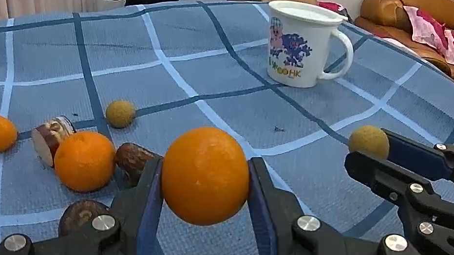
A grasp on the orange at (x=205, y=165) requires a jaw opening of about 3.2 centimetres.
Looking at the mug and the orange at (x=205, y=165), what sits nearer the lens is the orange.
